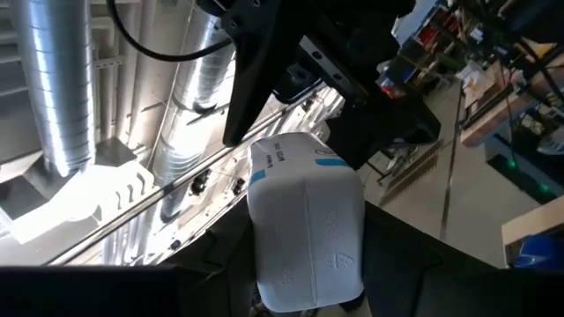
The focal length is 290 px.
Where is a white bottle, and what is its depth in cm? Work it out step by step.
Location: (306, 197)
Opposite edges: (254, 226), (363, 214)
Apparent span = √((363 - 254)² + (226 - 214)²) = 110 px
True span ≈ 3.2 cm
Depth = focal length · true span / apparent span = 290 · 3.2 / 110 = 8.4 cm
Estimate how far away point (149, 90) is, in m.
2.743
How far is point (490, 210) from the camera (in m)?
2.304
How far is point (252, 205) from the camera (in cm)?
8.3
